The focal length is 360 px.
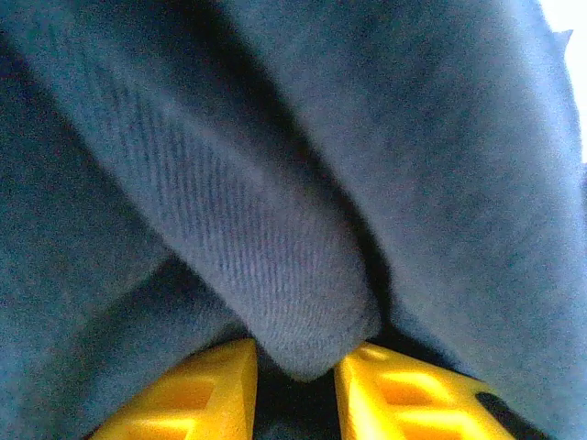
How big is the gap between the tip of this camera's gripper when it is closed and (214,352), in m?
0.023

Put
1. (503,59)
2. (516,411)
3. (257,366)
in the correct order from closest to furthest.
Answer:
(503,59)
(516,411)
(257,366)

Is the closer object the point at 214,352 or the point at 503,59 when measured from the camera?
the point at 503,59

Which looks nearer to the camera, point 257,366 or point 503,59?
point 503,59

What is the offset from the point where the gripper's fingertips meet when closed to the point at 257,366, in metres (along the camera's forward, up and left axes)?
(-0.008, 0.001, 0.009)

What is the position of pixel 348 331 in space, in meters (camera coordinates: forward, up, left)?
(0.072, -0.022, -0.012)

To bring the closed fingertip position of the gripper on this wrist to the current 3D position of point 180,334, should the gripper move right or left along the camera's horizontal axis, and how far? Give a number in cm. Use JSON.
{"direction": "left", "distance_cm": 2.1}

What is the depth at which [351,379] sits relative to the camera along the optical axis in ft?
0.230

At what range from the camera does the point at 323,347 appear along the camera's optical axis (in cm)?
7.2

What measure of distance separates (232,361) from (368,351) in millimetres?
30

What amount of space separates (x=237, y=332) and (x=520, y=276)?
55mm

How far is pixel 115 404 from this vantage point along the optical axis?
0.060 metres

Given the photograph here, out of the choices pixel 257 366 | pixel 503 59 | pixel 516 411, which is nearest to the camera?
pixel 503 59

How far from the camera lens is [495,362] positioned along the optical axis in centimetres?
6.0

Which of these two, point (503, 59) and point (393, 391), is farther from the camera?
point (393, 391)

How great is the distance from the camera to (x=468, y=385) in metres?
0.065

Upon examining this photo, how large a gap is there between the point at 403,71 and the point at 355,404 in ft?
0.184

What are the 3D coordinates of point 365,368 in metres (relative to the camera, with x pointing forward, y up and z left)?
(0.073, -0.030, -0.015)

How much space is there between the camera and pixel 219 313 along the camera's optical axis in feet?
0.225

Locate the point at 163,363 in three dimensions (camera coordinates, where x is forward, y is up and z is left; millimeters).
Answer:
(64, -26, 23)

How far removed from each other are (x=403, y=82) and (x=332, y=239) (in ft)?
0.088

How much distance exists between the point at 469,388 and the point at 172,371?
0.185 ft

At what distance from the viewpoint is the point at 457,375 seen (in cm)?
6.9

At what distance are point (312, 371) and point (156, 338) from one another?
3.3 centimetres

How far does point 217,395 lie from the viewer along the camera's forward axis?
0.064 m

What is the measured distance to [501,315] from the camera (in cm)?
5.5
